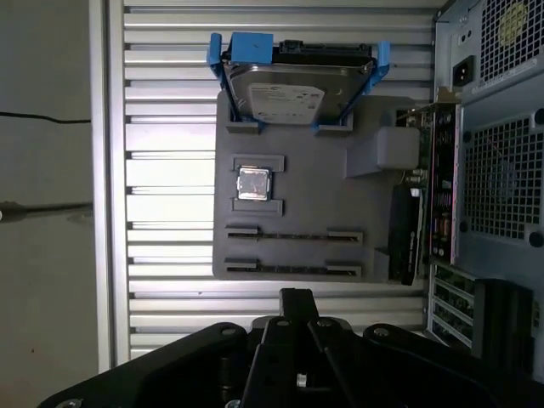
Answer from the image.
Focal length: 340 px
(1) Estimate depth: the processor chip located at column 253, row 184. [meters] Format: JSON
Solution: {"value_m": 0.355}
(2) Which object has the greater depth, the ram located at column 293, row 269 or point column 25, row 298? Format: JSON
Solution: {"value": "point column 25, row 298"}
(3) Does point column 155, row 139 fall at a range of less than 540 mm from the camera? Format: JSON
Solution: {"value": true}
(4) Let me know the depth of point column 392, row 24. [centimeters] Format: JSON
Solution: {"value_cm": 36.7}
